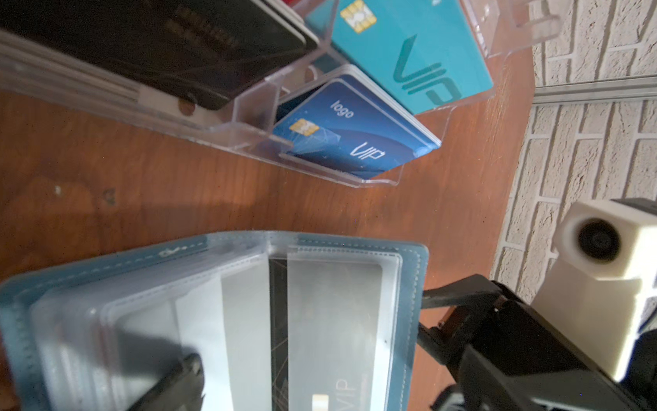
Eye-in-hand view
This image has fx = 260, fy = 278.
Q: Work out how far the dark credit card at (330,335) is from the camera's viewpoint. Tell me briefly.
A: Somewhere near 11.9 cm.
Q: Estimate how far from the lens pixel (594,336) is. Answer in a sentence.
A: Its depth is about 13.6 cm.
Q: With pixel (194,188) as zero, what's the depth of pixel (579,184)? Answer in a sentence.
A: The gap is 48.8 cm.
